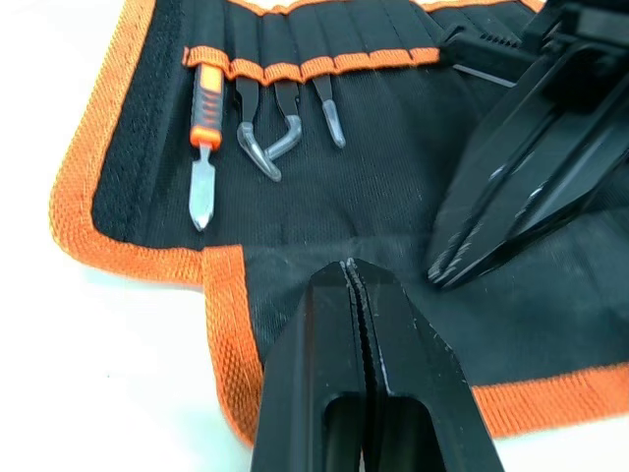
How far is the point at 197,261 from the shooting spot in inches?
3.94

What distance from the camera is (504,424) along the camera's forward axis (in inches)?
3.23

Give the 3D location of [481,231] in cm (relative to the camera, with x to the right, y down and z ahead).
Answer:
(4.1, -0.1, 9.5)

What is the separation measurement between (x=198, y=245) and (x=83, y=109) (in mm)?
66

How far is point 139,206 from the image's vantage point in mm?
106

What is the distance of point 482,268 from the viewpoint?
0.097 meters

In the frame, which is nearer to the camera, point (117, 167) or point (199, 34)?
point (117, 167)

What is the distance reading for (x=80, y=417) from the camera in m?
0.082

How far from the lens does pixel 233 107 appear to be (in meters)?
0.137

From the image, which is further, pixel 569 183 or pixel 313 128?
pixel 313 128

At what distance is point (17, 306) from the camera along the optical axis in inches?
3.62

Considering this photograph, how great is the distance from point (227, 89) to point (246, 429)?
0.113 metres

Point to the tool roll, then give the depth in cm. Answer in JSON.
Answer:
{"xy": [393, 176], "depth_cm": 12.3}

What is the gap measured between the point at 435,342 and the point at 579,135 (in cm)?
6.8

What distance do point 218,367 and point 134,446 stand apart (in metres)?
0.022

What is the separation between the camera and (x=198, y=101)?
0.417 feet

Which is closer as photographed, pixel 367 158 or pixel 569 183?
pixel 569 183

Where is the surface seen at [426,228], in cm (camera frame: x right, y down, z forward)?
(3.2, -0.2, 11.0)
